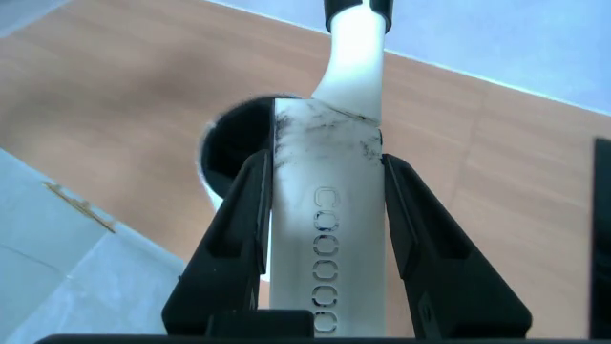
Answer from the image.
<question>Is the surface at [452, 198] nearer to the camera than the utensil at [328, 191], or the other way round?</question>
<answer>the utensil at [328, 191]</answer>
<question>Is the surface at [371, 125] nearer to the camera than the surface at [187, 290], or the other way round?</question>
<answer>the surface at [187, 290]</answer>
<question>Is the surface at [137, 58] nearer to the camera than the surface at [553, 306], or the other way round?</question>
<answer>the surface at [553, 306]</answer>
<question>Can you measure the surface at [452, 198] to the utensil at [328, 191]?</question>
<answer>approximately 46.7 centimeters</answer>
<question>Distance of the surface at [556, 13] from the lens?</question>
<answer>approximately 51.9 centimeters</answer>
<question>How far away from the viewer does the surface at [599, 70] sit?</question>
<answer>approximately 54.3 centimeters</answer>
